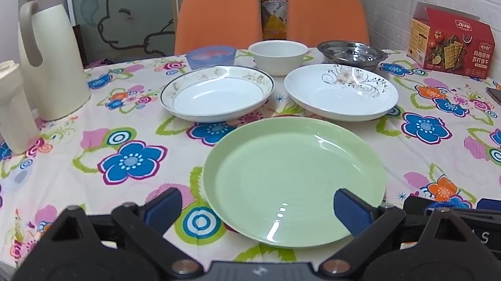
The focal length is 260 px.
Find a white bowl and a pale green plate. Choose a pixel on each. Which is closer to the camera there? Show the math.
White bowl: pixel (289, 58), depth ≈ 44.2 cm
Pale green plate: pixel (272, 177), depth ≈ 26.4 cm
Compare the depths: 26.4 < 44.2
Answer: pale green plate
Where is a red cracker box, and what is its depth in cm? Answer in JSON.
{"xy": [449, 40], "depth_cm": 47.8}
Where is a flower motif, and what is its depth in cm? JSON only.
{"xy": [137, 160], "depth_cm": 28.8}
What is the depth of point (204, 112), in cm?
37.2
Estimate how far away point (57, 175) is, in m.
0.26
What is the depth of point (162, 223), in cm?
10.9
